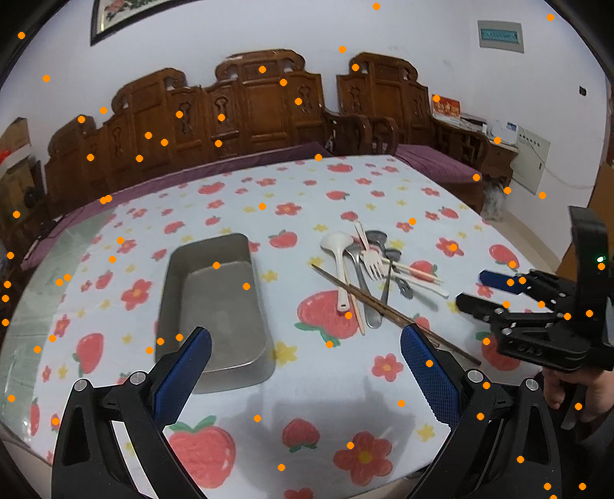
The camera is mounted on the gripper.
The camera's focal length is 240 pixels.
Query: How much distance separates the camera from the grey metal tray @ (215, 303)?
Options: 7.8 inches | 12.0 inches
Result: 12.0 inches
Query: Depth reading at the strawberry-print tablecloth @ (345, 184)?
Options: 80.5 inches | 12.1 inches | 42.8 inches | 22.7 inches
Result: 22.7 inches
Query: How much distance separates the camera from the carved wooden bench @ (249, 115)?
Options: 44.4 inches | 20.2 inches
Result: 44.4 inches
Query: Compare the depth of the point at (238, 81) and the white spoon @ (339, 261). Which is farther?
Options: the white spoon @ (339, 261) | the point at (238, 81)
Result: the point at (238, 81)
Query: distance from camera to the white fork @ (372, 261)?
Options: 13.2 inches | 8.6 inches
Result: 13.2 inches
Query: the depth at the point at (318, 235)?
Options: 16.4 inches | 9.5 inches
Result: 16.4 inches
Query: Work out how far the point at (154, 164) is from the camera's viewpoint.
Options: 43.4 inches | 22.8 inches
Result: 43.4 inches
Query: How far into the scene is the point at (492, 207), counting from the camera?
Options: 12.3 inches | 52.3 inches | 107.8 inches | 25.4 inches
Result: 52.3 inches
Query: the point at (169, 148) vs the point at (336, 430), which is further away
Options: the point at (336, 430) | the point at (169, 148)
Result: the point at (169, 148)
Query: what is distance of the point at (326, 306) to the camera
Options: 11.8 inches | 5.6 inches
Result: 11.8 inches
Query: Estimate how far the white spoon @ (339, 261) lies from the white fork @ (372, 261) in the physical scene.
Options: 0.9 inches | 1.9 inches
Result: 1.9 inches
